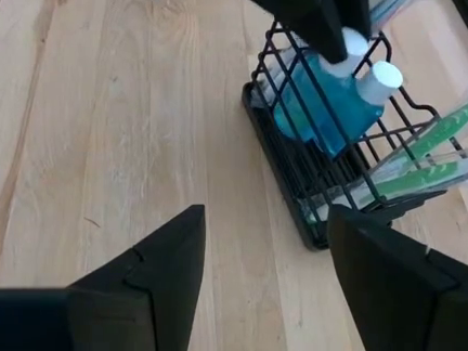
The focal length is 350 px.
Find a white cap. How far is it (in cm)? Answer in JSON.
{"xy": [380, 81], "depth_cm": 22.2}
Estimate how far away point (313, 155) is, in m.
0.251
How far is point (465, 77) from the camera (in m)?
0.399
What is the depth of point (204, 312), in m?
0.233
